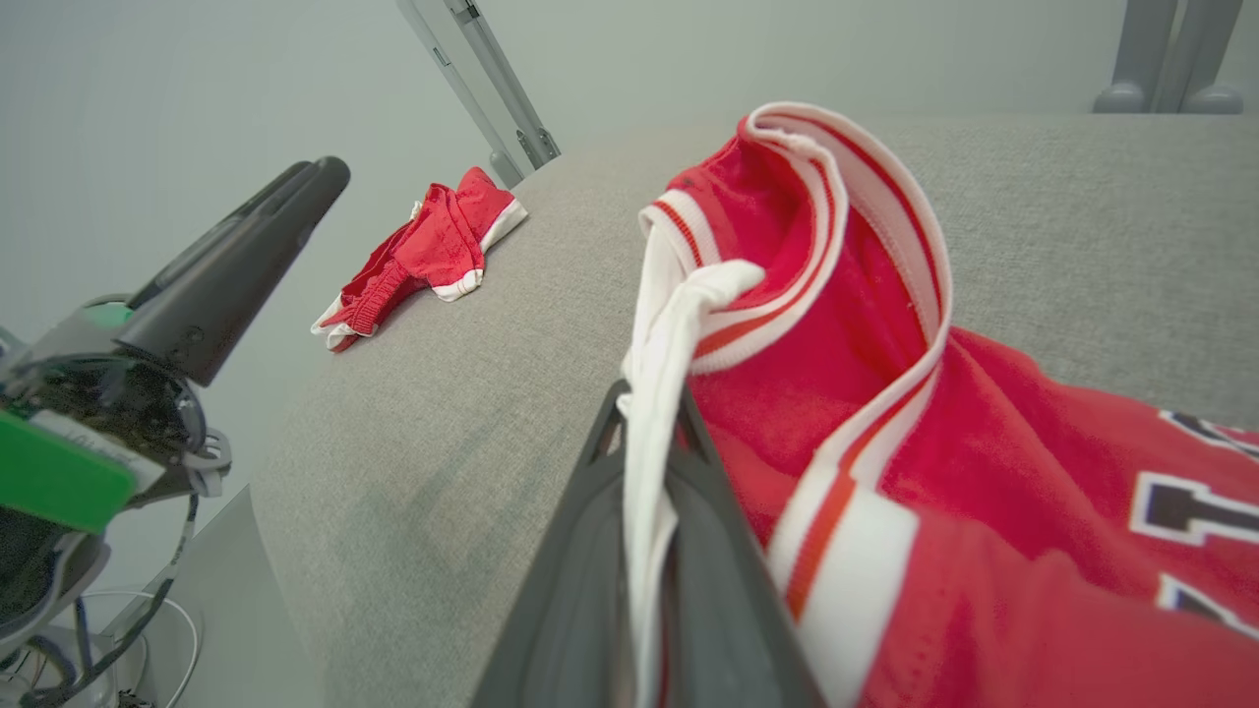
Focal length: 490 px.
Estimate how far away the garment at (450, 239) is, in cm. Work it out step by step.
True span ≈ 17.0 cm
Opposite edges: (368, 335), (496, 187)
Apparent span = √((496 - 368)² + (335 - 187)²) = 196 px
Depth = focal length · true span / apparent span = 490 · 17.0 / 196 = 42.5 cm
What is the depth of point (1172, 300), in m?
0.18
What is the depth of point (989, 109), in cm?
51.6
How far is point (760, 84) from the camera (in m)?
0.67
